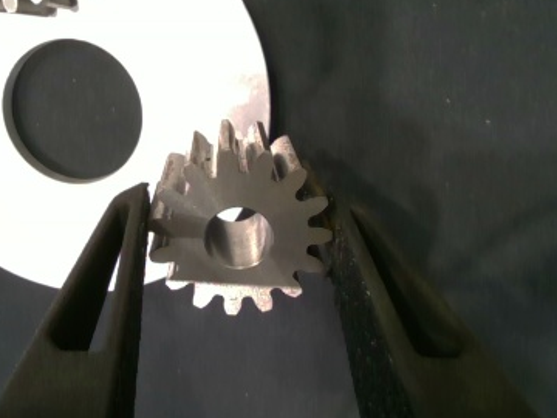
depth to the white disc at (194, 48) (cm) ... 16.5
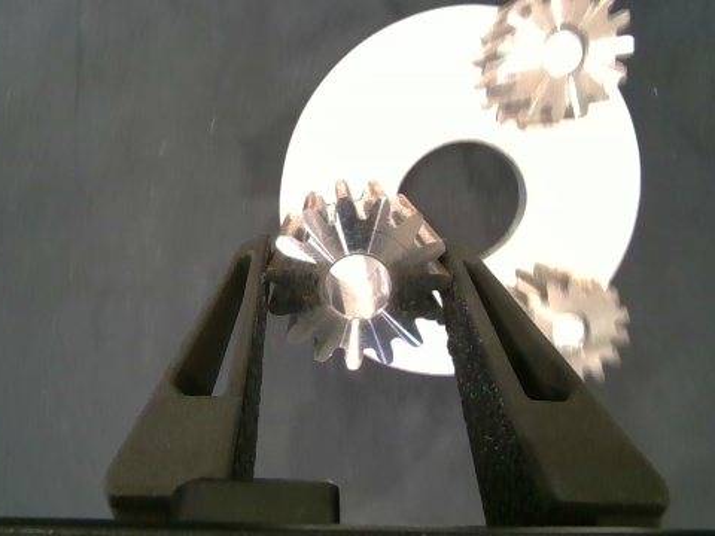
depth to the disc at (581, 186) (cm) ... 19.6
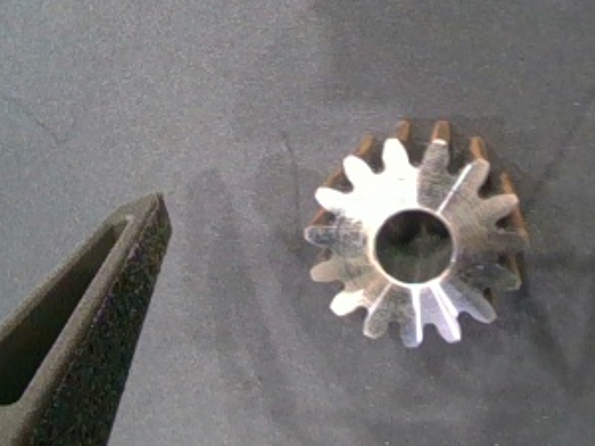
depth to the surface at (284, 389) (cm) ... 16.7
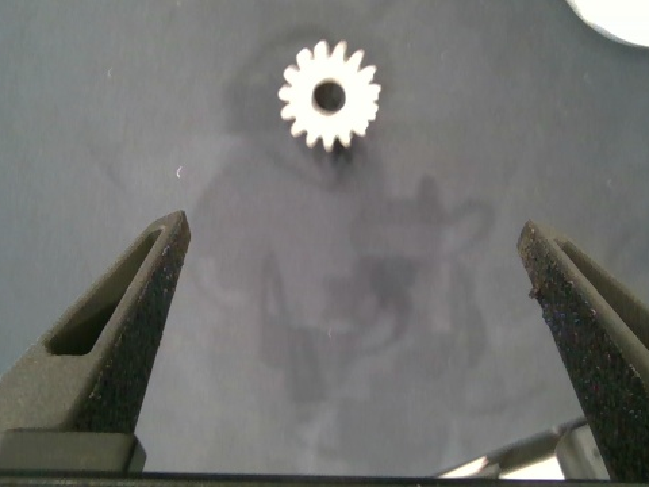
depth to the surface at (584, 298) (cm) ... 9.3
